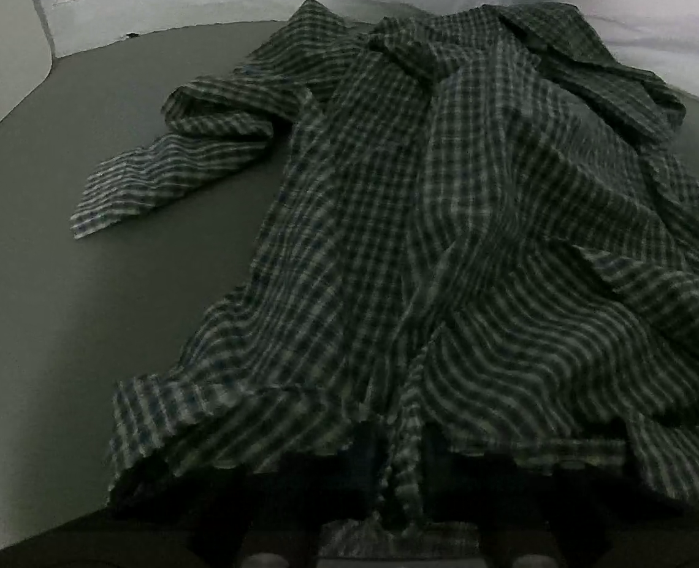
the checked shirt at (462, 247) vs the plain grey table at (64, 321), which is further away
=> The plain grey table.
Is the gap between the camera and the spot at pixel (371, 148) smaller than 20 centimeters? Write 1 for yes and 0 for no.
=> 0
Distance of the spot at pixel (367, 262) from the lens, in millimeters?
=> Roughly 296 millimeters.
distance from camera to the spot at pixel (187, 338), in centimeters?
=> Roughly 27.3 centimeters.
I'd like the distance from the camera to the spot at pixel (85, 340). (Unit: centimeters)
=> Roughly 27.8 centimeters.
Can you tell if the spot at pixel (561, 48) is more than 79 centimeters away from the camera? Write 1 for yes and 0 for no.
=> 0
